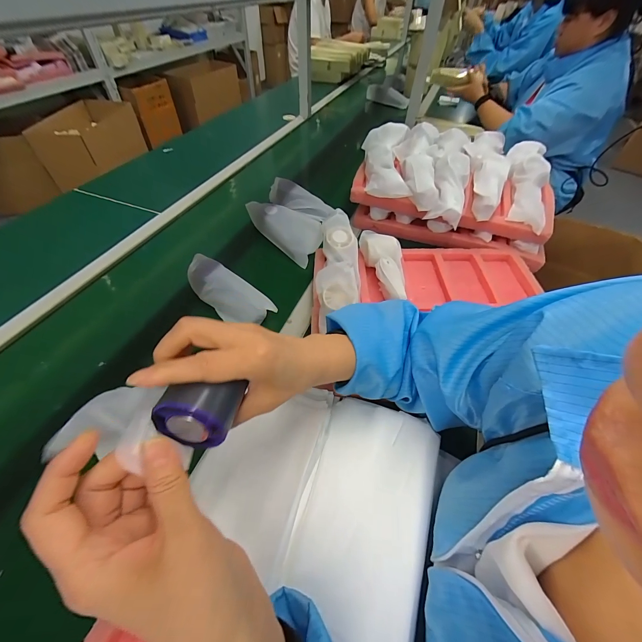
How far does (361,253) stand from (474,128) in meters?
0.78

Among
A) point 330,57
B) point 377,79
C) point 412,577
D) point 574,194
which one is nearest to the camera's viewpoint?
point 412,577

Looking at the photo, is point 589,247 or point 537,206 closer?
point 537,206

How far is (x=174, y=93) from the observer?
2193 millimetres

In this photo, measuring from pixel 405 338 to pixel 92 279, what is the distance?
0.59 m

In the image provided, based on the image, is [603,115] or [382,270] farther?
[603,115]

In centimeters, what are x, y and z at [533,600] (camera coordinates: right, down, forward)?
(11.5, 15.2, 16.1)

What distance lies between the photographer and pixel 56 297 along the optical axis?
516mm

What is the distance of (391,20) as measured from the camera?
2.04 m

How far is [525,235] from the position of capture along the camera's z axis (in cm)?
60.9

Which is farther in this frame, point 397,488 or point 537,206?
point 537,206

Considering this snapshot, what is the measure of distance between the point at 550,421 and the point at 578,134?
1264mm

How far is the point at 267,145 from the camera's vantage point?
93.2 cm

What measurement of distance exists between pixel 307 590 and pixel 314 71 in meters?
1.83

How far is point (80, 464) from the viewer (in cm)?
16.0

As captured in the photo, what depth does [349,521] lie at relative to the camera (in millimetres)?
304

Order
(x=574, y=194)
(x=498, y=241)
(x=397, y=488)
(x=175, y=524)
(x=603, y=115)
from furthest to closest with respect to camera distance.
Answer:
(x=574, y=194), (x=603, y=115), (x=498, y=241), (x=397, y=488), (x=175, y=524)

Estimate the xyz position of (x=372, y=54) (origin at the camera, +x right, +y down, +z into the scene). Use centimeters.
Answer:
(27.8, -144.7, 160.7)

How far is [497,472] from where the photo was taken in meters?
0.25

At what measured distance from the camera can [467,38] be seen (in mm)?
1653

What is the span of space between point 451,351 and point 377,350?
2.97 inches

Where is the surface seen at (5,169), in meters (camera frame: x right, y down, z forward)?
(-1.597, -0.767, 1.500)

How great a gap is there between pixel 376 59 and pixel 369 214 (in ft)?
5.18
